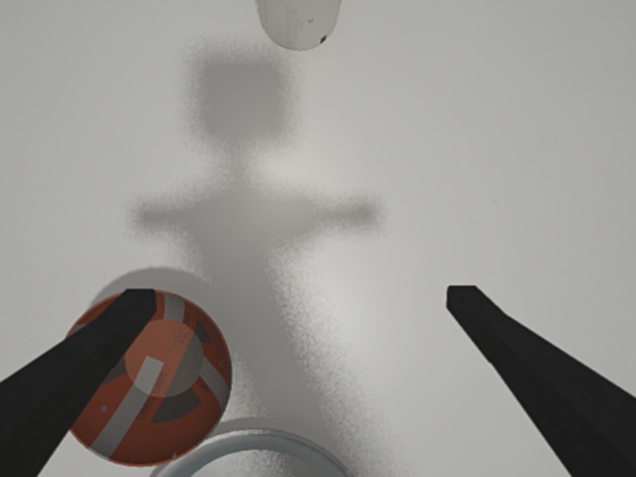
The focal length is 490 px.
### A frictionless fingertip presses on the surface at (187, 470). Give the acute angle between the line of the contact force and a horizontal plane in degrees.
63

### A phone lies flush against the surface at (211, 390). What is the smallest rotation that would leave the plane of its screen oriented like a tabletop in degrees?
61

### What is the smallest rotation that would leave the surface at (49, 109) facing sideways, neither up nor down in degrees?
90

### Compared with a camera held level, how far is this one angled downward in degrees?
86

